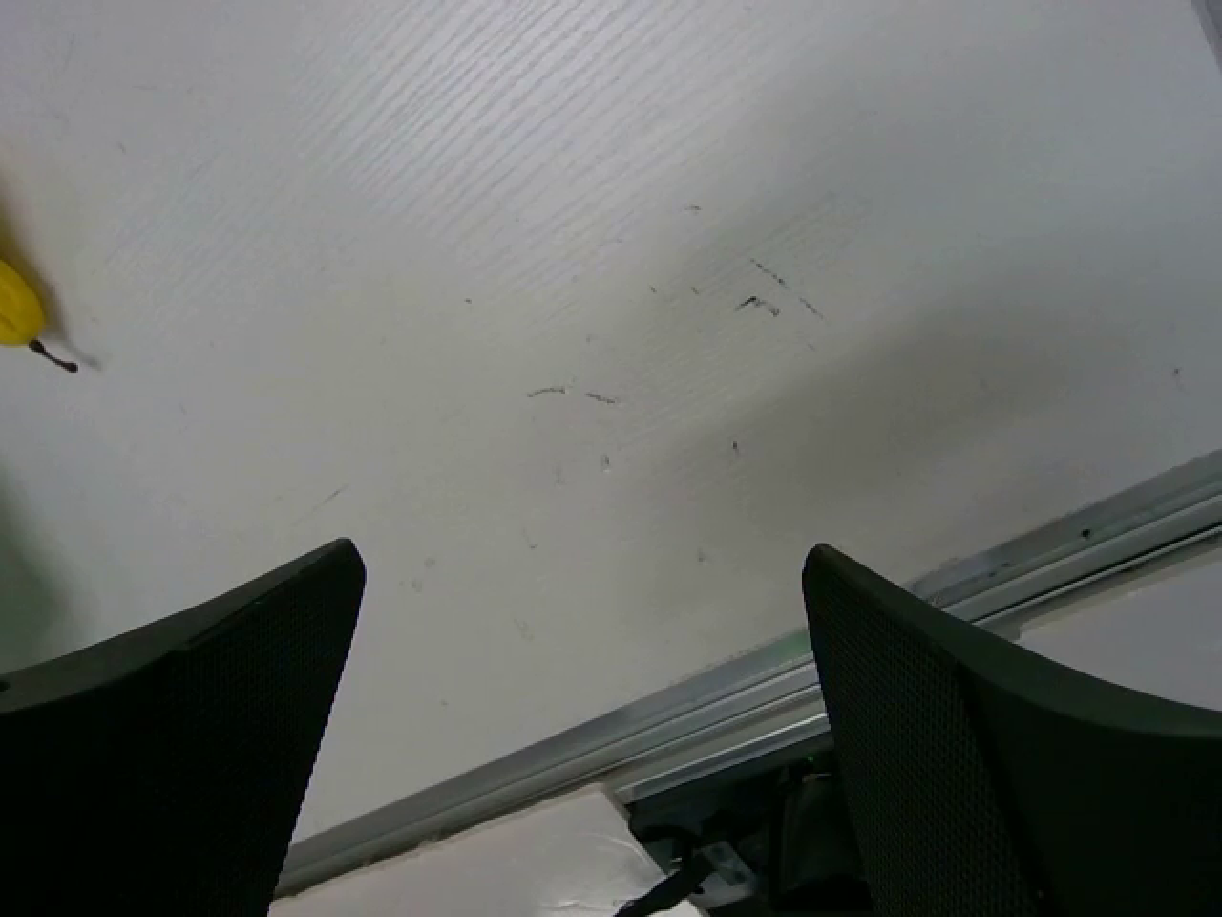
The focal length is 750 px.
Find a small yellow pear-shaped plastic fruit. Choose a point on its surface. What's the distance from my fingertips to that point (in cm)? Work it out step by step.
Where the fingertips would meet: at (579, 553), depth ≈ 14.9 cm
Small yellow pear-shaped plastic fruit: at (23, 319), depth ≈ 31.1 cm
Forward = object depth - fingertip depth = 31.1 - 14.9 = 16.2 cm
Right of the fingertips ≈ -24.1 cm
Down from the fingertips ≈ -8.0 cm
Straight-line distance = sqrt(forward^2 + right^2 + down^2) = sqrt(16.2^2 + (-24.1)^2 + (-8.0)^2) = 30.1 cm
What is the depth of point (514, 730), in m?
0.362
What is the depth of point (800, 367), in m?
0.263
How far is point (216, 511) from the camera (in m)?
0.348
